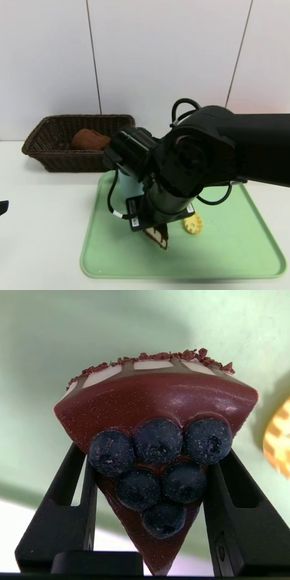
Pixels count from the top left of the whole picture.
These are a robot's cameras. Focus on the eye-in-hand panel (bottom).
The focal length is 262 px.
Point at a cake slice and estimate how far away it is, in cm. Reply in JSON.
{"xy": [159, 451], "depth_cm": 9.0}
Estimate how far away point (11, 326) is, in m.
0.151
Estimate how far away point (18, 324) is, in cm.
15.1
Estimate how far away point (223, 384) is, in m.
0.090
